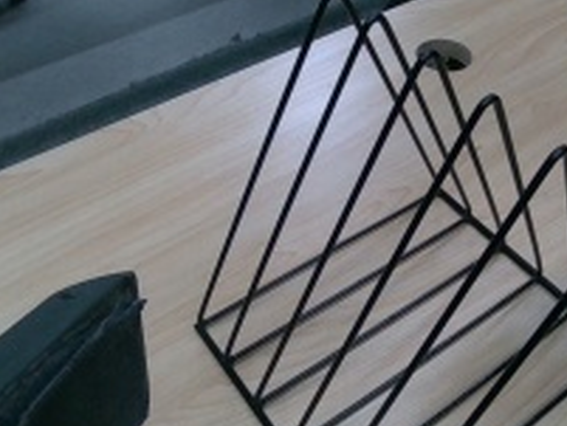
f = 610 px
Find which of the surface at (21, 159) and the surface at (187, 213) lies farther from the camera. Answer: In terms of distance to the camera, between the surface at (21, 159) and the surface at (187, 213) the larger belongs to the surface at (21, 159).
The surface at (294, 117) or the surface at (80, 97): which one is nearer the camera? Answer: Between the surface at (294, 117) and the surface at (80, 97), the lens is nearest to the surface at (294, 117).
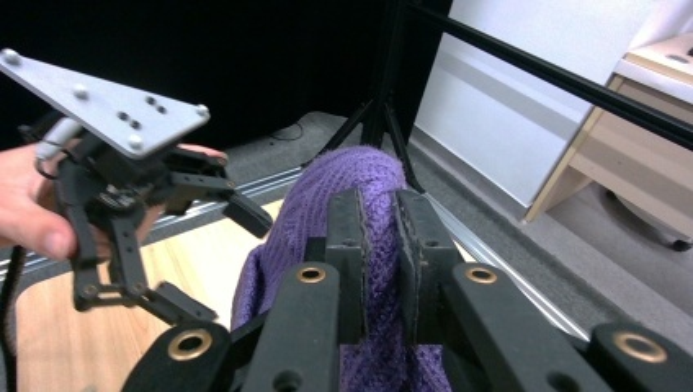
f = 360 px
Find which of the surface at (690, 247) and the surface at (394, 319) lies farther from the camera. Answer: In terms of distance to the camera, between the surface at (690, 247) and the surface at (394, 319) the larger belongs to the surface at (690, 247).
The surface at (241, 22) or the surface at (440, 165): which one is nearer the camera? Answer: Between the surface at (241, 22) and the surface at (440, 165), the lens is nearest to the surface at (241, 22).
